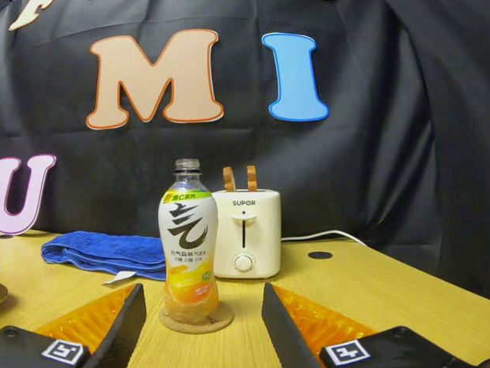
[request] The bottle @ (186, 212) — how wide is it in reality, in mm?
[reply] ~53 millimeters
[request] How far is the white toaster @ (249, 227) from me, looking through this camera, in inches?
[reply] ~15.4 inches
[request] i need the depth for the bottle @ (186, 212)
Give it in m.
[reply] ~0.231 meters
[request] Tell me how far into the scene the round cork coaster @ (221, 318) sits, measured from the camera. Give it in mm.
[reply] ~267 millimeters
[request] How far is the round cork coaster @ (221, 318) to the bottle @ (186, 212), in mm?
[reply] ~165 millimeters
